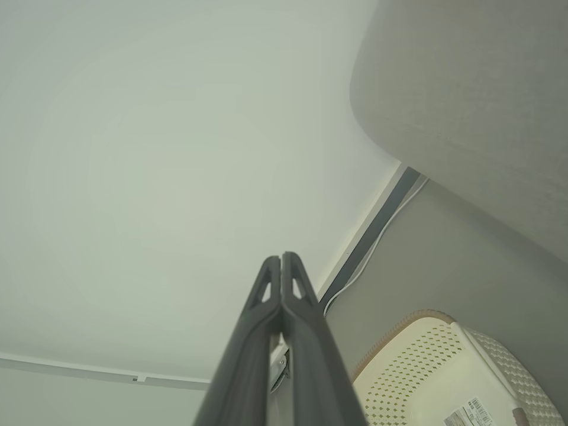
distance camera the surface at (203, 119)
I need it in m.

0.605

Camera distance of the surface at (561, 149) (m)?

0.155

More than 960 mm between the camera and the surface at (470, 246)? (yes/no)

no

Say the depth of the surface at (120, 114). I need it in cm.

56.8

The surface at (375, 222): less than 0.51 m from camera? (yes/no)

no

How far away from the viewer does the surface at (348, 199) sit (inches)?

30.1

